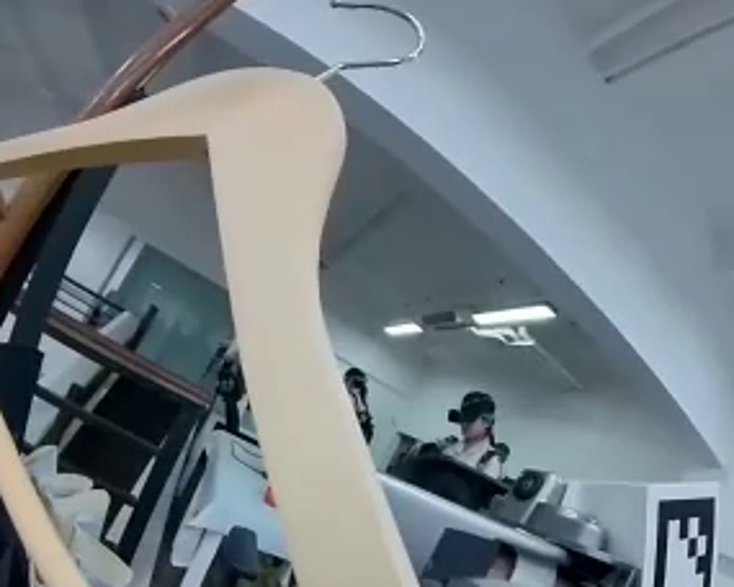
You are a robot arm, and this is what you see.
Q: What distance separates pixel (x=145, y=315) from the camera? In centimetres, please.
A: 556.9 cm.
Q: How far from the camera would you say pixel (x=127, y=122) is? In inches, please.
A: 6.2 in.
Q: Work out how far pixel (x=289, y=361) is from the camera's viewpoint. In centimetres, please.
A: 9.8 cm.
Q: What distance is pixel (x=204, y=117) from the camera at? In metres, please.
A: 0.149 m.
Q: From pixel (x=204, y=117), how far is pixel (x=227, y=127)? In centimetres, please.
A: 1.5 cm.
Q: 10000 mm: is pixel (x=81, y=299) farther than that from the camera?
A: No.
